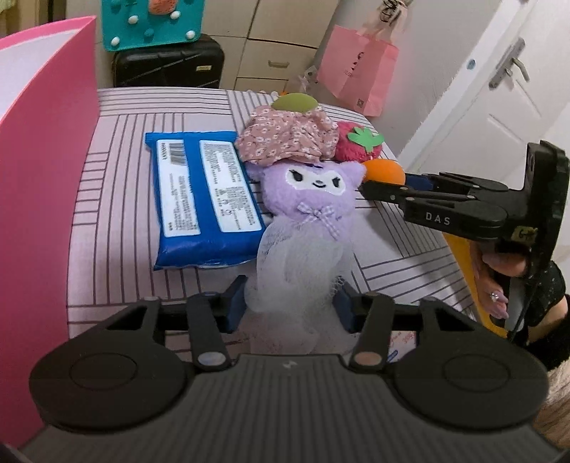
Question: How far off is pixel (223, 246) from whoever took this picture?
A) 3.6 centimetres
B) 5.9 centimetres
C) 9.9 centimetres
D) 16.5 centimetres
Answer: D

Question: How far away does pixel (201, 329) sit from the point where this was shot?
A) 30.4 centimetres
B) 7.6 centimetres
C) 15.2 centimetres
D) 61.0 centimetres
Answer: B

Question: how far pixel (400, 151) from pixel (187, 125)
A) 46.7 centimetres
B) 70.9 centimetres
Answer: B

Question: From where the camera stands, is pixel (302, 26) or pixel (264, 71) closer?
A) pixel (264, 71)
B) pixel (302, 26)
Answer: B

